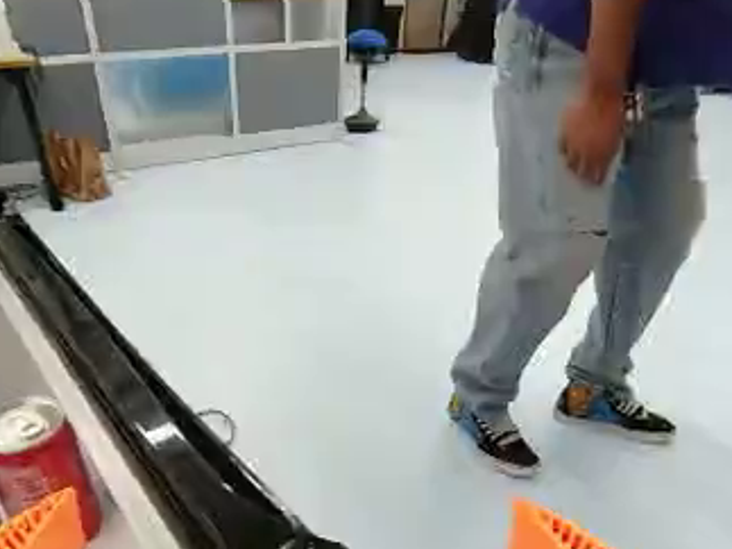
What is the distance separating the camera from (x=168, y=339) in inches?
68.84

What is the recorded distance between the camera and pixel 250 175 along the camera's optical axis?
3523mm

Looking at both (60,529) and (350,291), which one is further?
(350,291)

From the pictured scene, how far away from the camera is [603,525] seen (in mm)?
1159

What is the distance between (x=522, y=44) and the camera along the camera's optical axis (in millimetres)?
1021

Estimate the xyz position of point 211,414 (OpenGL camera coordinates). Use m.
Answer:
(-0.423, -0.380, -1.411)

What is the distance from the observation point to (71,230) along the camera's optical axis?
263.2 centimetres

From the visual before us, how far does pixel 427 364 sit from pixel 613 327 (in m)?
0.534

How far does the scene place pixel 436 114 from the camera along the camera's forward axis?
5.344 m

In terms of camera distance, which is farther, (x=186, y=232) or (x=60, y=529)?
(x=186, y=232)

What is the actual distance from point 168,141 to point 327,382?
2.710 meters

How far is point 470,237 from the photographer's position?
2.713 meters

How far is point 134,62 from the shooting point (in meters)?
3.442

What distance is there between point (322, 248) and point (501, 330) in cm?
140.0

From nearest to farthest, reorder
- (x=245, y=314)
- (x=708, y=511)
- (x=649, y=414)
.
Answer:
(x=708, y=511), (x=649, y=414), (x=245, y=314)

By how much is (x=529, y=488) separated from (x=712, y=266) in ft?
5.654

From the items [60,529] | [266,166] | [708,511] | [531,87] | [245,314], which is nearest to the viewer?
[60,529]

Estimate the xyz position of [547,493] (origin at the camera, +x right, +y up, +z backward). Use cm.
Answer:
(42.2, -50.9, -123.5)

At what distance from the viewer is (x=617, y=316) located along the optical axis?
136.0cm

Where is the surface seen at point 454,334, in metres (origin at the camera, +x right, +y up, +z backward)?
(0.295, -0.211, -1.875)

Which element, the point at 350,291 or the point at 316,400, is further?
the point at 350,291

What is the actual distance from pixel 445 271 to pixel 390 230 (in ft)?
1.661

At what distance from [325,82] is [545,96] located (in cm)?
347.1
